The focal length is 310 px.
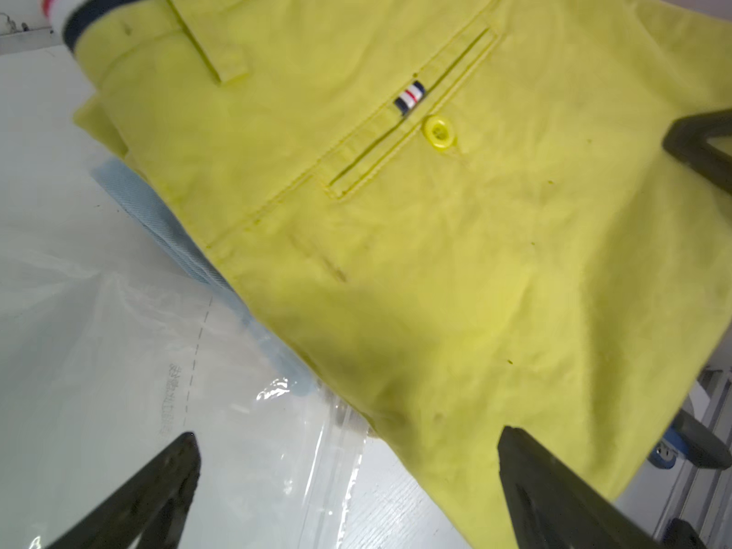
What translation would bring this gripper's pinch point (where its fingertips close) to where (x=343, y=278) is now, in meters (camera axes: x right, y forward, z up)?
(-0.005, 0.028, 0.048)

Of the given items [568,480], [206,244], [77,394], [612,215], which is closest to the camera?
[568,480]

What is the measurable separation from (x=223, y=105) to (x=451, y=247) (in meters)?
0.108

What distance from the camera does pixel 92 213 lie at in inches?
9.47

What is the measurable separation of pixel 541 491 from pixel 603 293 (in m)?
0.119

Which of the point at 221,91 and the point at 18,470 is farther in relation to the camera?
the point at 18,470

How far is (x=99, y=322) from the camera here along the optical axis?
222 millimetres

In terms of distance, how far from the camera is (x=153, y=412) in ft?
0.718

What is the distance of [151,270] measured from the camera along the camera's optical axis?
0.799 feet

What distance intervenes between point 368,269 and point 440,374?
0.051 meters

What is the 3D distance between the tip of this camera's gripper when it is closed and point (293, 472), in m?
0.181

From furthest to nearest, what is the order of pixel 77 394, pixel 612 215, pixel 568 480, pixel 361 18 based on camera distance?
pixel 77 394 → pixel 612 215 → pixel 361 18 → pixel 568 480

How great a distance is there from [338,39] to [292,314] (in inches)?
4.64

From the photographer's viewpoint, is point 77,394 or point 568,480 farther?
point 77,394

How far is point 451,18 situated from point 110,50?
0.157 m

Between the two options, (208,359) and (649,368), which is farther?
(208,359)

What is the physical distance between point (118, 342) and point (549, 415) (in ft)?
0.918

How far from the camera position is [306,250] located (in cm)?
12.0

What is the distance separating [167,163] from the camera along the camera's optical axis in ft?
0.356

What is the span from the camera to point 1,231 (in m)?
0.217

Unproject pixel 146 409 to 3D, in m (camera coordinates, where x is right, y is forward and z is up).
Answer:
(-0.160, 0.218, -0.092)

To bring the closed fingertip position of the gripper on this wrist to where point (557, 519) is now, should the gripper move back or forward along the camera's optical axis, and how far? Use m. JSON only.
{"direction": "back", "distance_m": 0.022}

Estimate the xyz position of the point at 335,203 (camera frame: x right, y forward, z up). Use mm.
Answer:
(-13, 126, 27)

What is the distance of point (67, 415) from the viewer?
20.2 cm

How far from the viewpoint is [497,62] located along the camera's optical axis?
16.8cm

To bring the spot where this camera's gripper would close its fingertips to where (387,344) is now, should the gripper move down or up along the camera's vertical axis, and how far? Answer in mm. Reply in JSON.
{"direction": "up", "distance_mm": 23}

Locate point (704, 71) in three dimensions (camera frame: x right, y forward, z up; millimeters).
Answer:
(199, 188, 112)
